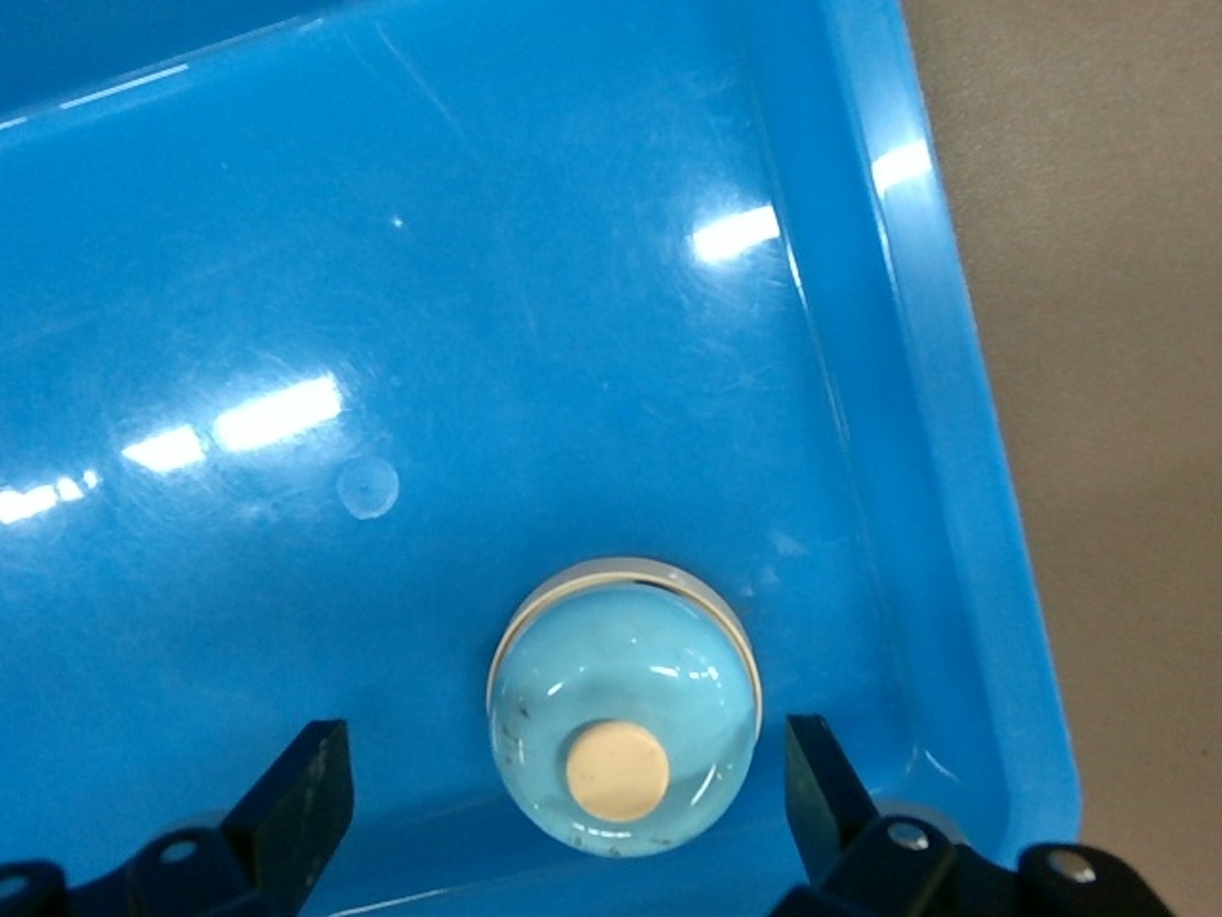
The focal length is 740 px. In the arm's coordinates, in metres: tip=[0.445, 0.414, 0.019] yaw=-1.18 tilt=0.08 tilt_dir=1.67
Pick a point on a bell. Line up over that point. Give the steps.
Bell: at (625, 730)
Spot straight below the gripper: (566, 730)
Error right in the image ≈ 0.015 m
Error up in the image ≈ 0.008 m
Image right, in the arm's axes = (cos(yaw), sin(yaw)) = (cos(-1.18), sin(-1.18)) = (0.381, -0.925)
Image up, in the arm's axes = (-sin(yaw), cos(yaw)) = (0.925, 0.381)
Move = error right × image right + error up × image up = 0.015 × (0.381, -0.925) + 0.008 × (0.925, 0.381) = (0.013, -0.011) m
Goal = tip + move = (0.445, 0.414) + (0.013, -0.011) = (0.458, 0.403) m
Length of the move = √(0.013² + (-0.011)²) = 0.017 m
Lined up to begin with (within 0.02 m)? 0.017 < 0.02, so yes
